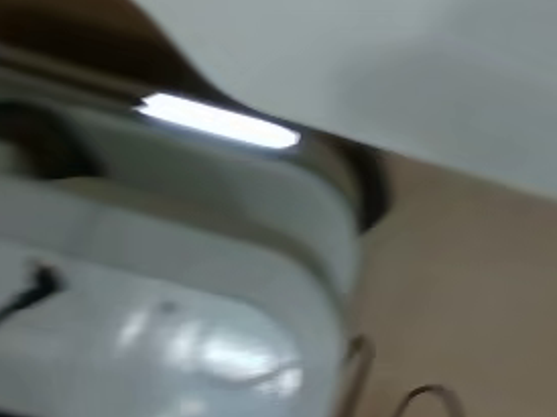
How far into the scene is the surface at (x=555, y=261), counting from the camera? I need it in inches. I'd say 36.5 in.
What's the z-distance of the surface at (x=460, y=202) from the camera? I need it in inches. It's 35.9 in away.
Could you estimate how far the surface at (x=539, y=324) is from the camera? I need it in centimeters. The surface at (x=539, y=324) sits about 94.8 cm away.
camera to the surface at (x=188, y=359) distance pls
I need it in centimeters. I'd say 43.8 cm.
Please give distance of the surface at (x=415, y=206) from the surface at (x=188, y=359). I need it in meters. Around 0.500 m, point to point.
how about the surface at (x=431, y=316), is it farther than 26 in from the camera Yep.
